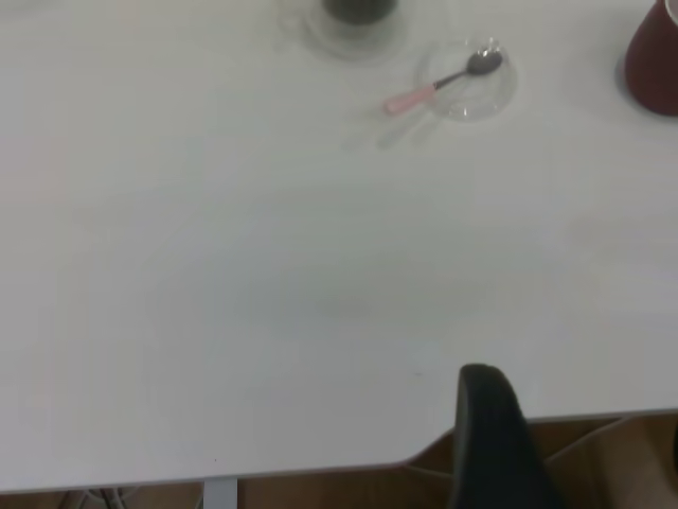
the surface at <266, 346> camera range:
48.8cm
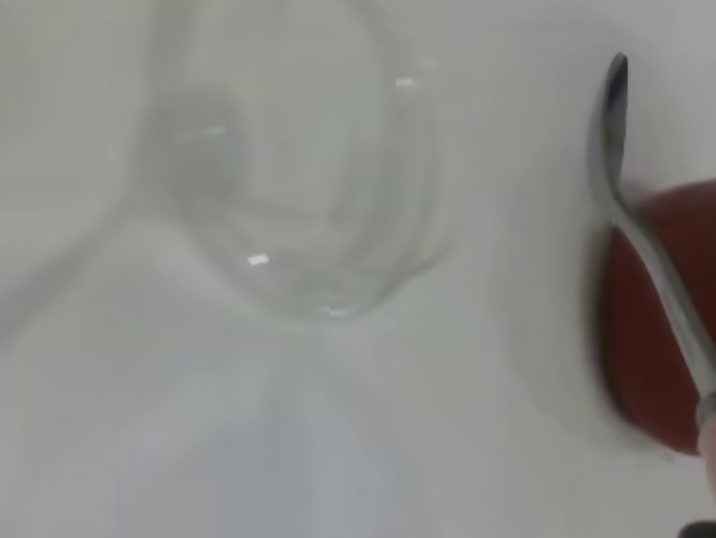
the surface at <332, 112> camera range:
28.8cm
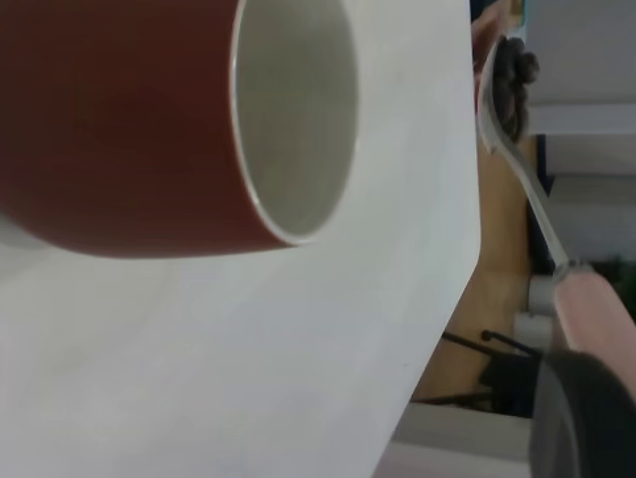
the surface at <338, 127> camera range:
24.6cm
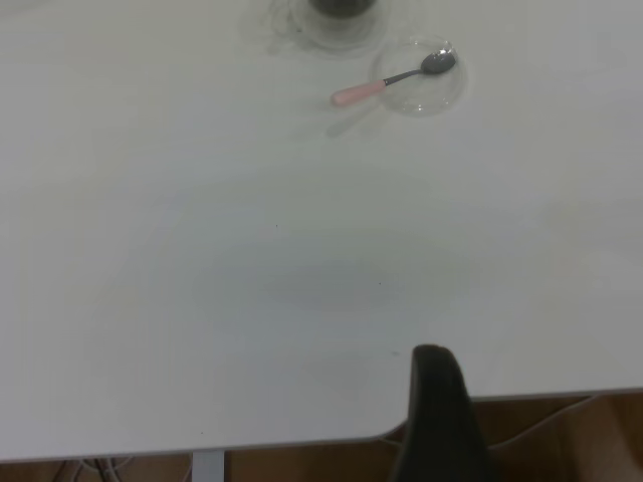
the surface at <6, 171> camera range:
55.4cm
